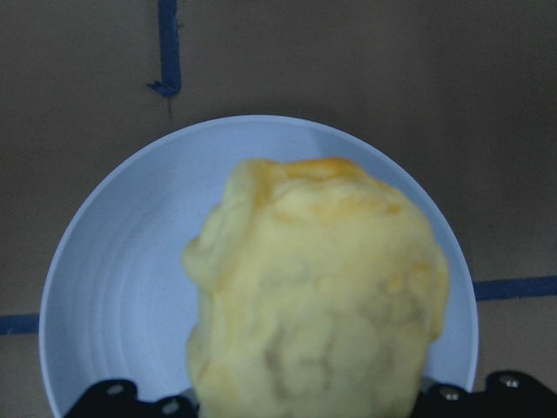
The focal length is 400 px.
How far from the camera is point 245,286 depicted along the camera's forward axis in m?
0.12

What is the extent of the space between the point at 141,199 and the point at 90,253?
0.115 ft

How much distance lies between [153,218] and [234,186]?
0.09m

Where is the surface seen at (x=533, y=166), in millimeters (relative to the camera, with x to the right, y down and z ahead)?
(133, -22, 212)

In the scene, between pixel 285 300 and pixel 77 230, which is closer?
pixel 285 300

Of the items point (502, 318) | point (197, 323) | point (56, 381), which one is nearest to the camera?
point (197, 323)

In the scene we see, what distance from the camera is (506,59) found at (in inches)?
8.39

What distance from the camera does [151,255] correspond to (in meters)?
0.21

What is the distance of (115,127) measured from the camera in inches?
8.36

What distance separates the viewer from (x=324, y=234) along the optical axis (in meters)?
0.12

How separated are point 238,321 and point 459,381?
71 mm

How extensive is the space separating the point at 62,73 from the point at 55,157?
0.146 feet

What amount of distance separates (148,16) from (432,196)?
0.581 ft

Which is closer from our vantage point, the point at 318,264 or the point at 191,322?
the point at 318,264

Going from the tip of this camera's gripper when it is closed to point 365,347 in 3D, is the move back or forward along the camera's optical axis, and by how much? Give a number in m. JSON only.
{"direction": "back", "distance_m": 0.047}

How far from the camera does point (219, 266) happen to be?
12.3 cm

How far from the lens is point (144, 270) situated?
20.7 centimetres

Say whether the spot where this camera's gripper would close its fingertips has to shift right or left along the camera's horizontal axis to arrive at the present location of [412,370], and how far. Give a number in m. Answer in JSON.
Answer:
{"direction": "right", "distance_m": 0.026}

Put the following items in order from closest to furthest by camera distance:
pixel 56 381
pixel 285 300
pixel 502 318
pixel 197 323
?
pixel 285 300 → pixel 197 323 → pixel 56 381 → pixel 502 318

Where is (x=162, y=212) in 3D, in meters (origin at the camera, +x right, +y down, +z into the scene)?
(-0.060, 0.002, 0.206)

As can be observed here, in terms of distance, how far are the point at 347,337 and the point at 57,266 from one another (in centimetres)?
14.0

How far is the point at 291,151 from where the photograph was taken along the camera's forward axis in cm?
19.9

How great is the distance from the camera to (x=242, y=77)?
0.21 meters

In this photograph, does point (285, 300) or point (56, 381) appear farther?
point (56, 381)

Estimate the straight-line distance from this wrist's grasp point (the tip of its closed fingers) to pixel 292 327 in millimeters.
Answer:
54

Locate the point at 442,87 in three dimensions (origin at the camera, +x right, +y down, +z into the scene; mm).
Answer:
(85, -64, 213)

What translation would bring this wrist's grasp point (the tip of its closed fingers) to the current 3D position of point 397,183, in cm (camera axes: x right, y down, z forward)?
(4.2, -7.0, 2.7)
